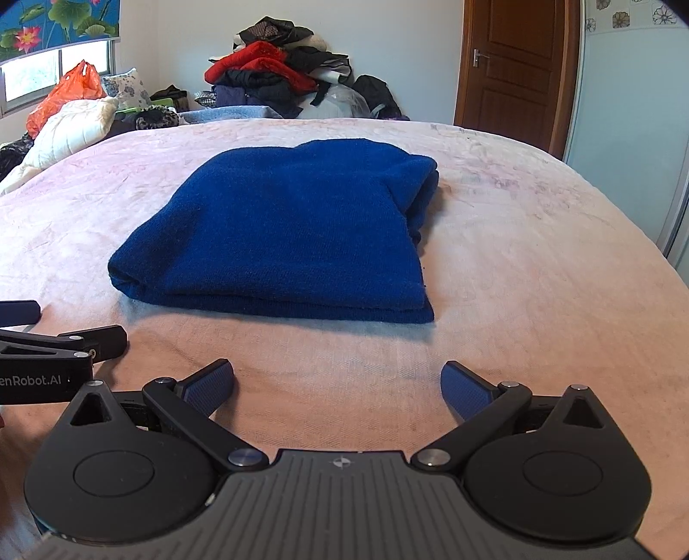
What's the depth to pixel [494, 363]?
5.9 in.
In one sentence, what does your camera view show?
A folded blue cloth lies on a pale pink, fabric-covered surface in front of my gripper, with a pile of clothes and a wooden door in the background.
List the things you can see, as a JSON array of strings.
["black gripper with two fingers", "part of another black robot gripper or arm", "folded blue cloth", "pale pink fabric-covered surface", "pile of clothes", "orange plastic bag", "white padded fabric", "patterned cushion", "window", "blue floral window covering", "brown wooden door"]
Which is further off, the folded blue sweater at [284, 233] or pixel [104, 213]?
Pixel [104, 213].
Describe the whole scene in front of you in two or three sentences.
My black gripper is open at the bottom of the view, facing a folded blue cloth on a pale pink fabric-covered surface, and part of another black robot device shows at the left edge. Behind the cloth there is a heap of dark, red and grey clothes, with an orange plastic bag and white padded fabric to the left near a window. A brown wooden door stands at the back right of the room.
